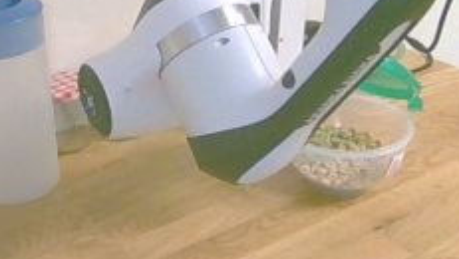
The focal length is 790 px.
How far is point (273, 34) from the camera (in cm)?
79.8
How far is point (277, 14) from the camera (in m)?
0.79
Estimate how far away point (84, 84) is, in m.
0.71
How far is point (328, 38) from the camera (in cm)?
53.5
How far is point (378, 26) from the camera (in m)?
0.51
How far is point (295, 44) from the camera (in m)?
0.82
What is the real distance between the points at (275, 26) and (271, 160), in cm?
21.6
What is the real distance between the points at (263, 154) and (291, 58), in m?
0.24
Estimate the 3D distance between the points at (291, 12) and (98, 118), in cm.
23.8
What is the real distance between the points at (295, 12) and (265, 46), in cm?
17.5
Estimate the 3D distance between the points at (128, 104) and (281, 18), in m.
0.21
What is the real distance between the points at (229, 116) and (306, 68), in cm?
8.3
